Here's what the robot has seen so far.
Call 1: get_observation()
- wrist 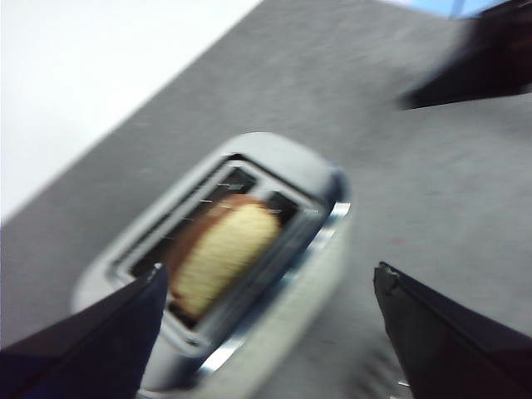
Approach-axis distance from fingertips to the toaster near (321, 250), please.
17.9 centimetres

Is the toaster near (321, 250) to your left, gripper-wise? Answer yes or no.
no

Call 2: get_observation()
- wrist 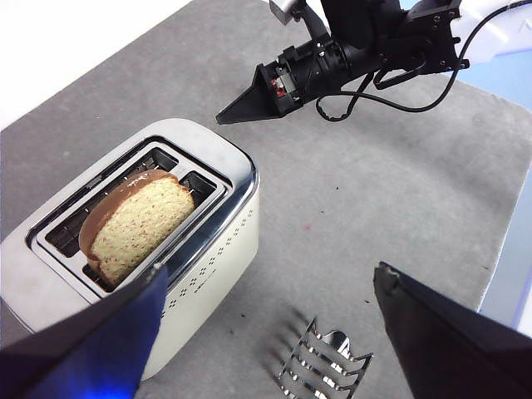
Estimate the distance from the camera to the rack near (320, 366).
46.2 centimetres

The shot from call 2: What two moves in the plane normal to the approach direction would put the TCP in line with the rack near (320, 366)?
5.9 centimetres to the right; 28.0 centimetres down

